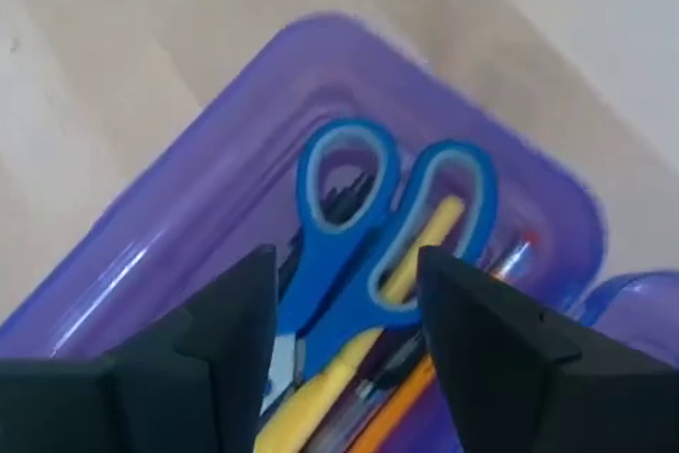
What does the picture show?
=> A dark gripper is over a purple container holding blue-handled scissors, a yellow item and several pen-like objects, on a light wood-like surface.
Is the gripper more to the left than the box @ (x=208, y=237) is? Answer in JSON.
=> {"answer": false}
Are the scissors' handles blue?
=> Yes, the scissors have blue handles.
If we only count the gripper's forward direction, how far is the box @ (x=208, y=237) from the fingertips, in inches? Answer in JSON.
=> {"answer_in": 3.3}
